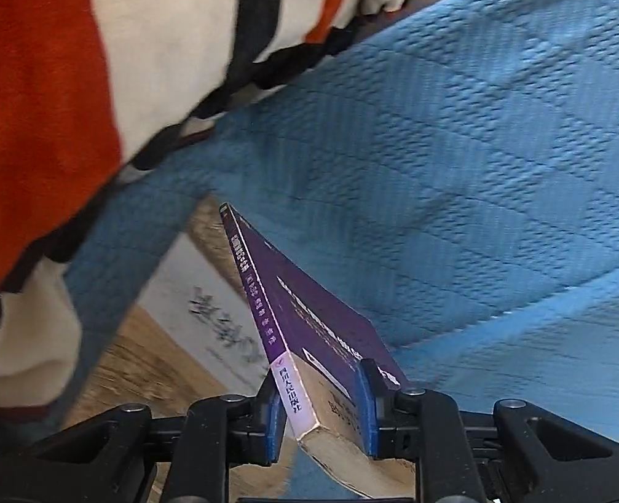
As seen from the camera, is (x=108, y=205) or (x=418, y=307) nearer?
(x=108, y=205)

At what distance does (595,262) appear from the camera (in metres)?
0.46

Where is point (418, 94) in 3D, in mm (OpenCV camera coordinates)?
(108, -158, 431)

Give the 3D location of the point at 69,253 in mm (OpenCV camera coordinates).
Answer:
(-121, 0, 209)

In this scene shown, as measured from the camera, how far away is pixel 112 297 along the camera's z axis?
285 mm

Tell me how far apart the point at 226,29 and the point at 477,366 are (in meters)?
0.49

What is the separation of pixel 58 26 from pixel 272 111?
0.35 metres

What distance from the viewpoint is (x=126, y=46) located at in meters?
0.16

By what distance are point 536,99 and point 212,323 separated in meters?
0.37

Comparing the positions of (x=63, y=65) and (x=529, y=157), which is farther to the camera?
(x=529, y=157)

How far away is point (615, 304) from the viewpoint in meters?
0.45

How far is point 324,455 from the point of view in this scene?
0.11m

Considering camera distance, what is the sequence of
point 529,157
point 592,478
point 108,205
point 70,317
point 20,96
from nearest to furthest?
point 592,478 < point 20,96 < point 70,317 < point 108,205 < point 529,157

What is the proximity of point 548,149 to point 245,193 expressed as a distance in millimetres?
316

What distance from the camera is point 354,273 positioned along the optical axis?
21.68 inches

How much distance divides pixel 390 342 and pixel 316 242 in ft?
0.59

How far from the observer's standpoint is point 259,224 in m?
0.45

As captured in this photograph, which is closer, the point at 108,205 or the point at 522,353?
the point at 108,205

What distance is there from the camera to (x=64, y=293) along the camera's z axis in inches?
8.97

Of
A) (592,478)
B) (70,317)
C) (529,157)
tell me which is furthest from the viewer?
(529,157)

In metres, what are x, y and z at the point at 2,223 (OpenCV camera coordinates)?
(-0.105, -0.010, 0.131)

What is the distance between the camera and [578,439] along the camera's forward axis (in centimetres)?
7.5

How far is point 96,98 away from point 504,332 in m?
0.50
